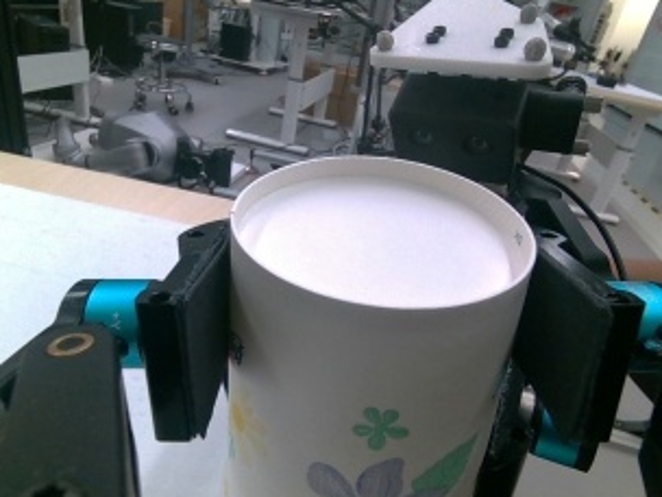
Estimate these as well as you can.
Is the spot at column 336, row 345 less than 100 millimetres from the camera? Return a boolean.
True
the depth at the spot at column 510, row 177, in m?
0.157
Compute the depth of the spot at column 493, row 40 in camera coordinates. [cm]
14.2
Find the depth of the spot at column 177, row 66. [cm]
407.2
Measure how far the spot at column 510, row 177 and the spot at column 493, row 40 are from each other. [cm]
4.3
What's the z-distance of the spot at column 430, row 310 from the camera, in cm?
7.2
